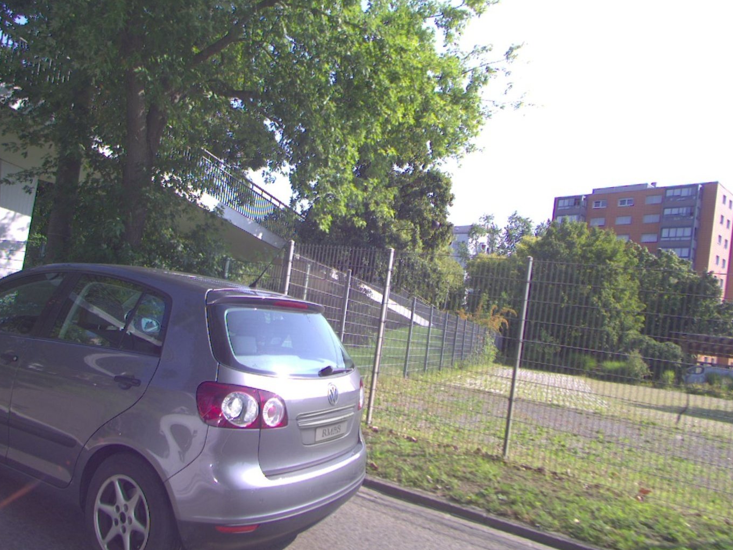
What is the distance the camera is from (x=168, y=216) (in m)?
8.63

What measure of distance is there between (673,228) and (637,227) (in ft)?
18.0

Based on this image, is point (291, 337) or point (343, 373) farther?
point (291, 337)

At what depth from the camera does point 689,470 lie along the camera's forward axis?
7.57 m

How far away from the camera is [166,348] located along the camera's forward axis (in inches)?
126

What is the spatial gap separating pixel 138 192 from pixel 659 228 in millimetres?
83395

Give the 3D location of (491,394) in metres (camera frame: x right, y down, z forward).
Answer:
(3.29, 3.10, 14.46)

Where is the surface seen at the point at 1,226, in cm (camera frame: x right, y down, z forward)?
(-883, -113, 1208)

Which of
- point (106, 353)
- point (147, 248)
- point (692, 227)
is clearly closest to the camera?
point (106, 353)

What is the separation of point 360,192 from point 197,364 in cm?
595

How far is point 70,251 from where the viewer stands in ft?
29.9

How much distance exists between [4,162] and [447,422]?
1173cm

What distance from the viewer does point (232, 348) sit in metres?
2.47

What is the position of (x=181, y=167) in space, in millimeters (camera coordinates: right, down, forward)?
(-3109, -1727, 8730)

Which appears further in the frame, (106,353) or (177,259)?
(177,259)

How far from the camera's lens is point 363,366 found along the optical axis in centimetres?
332

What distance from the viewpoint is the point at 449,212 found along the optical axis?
2263cm

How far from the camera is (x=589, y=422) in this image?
11.6 metres

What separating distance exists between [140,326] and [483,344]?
28.5 metres

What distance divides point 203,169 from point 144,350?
676 centimetres

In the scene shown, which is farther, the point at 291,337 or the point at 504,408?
the point at 504,408

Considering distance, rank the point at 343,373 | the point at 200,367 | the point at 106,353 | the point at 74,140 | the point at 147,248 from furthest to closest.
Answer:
the point at 147,248
the point at 74,140
the point at 200,367
the point at 343,373
the point at 106,353

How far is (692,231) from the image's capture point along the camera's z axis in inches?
2936
